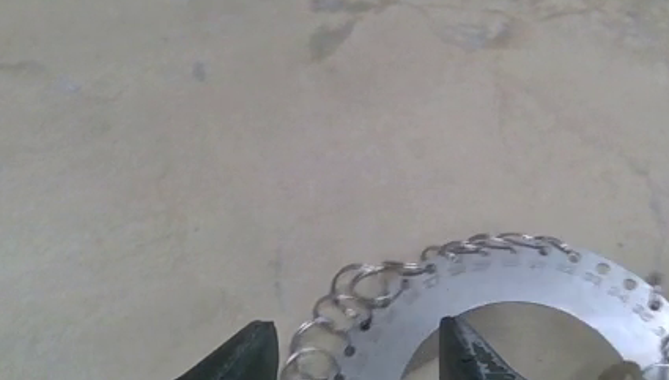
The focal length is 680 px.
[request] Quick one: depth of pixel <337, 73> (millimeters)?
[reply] 318 millimeters
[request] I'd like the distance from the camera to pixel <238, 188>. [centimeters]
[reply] 27.9 centimeters
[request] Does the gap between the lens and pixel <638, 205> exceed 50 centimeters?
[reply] no
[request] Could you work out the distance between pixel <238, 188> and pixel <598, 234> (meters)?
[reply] 0.174 meters
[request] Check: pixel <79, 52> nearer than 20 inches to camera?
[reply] yes
